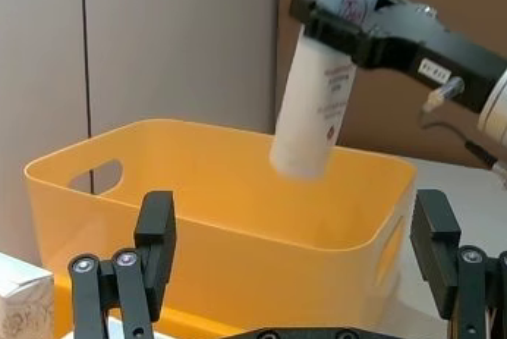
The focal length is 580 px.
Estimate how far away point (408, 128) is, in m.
0.912
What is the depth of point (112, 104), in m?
0.622
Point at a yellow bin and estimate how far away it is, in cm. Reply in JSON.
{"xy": [274, 251], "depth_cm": 37.2}
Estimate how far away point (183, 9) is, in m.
0.720
